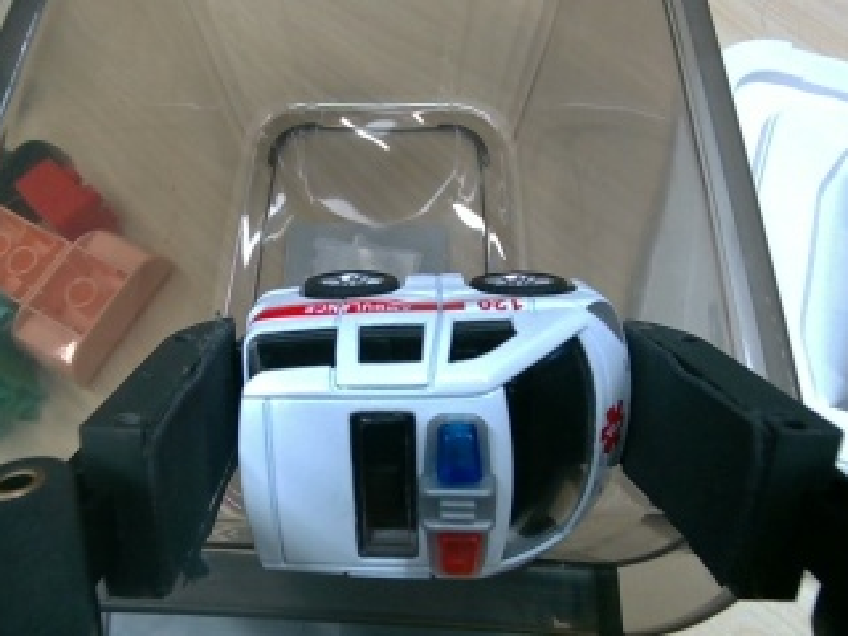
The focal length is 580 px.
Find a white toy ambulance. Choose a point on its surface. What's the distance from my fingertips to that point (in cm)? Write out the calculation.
Where the fingertips would meet: at (423, 351), depth ≈ 11.2 cm
White toy ambulance: at (435, 390), depth ≈ 7.3 cm
Forward = object depth - fingertip depth = 7.3 - 11.2 = -3.9 cm
Right of the fingertips ≈ -0.1 cm
Down from the fingertips ≈ 0.3 cm
Straight-line distance = sqrt(forward^2 + right^2 + down^2) = sqrt((-3.9)^2 + (-0.1)^2 + 0.3^2) = 3.9 cm
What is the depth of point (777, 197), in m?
0.252
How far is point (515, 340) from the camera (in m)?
0.078
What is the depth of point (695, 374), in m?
0.076
